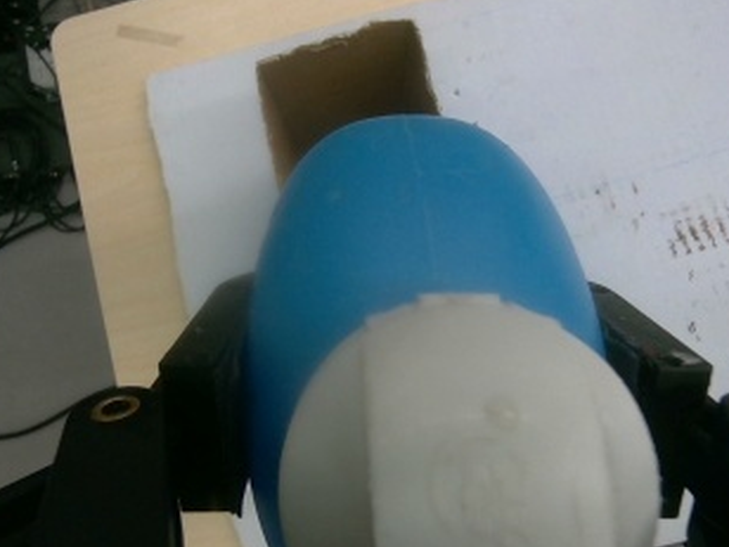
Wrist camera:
the point at (147, 410) depth from viewpoint: 68 millimeters
farther from camera (the point at (1, 394) vs the point at (95, 185)): the point at (1, 394)
the point at (133, 195) depth: 471 millimeters
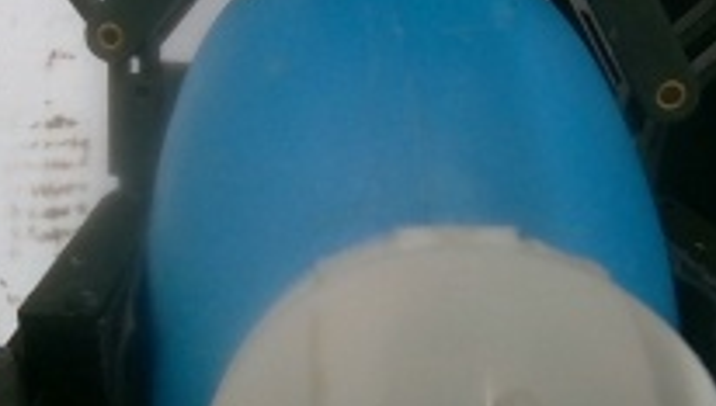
the point at (439, 5) depth from viewpoint: 87 millimeters
farther from camera (the point at (658, 116) vs the point at (655, 286)): the point at (658, 116)
the point at (335, 203) depth: 70 millimeters
